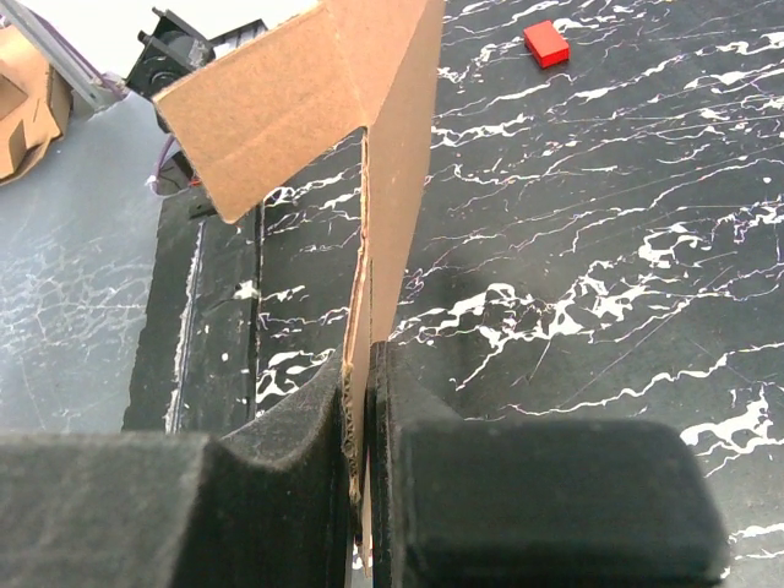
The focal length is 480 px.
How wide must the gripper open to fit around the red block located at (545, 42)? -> The red block located at (545, 42) measures 3.3 centimetres across.
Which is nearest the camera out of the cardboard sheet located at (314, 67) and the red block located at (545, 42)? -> Comparing the cardboard sheet located at (314, 67) with the red block located at (545, 42), the nearer to the camera is the cardboard sheet.
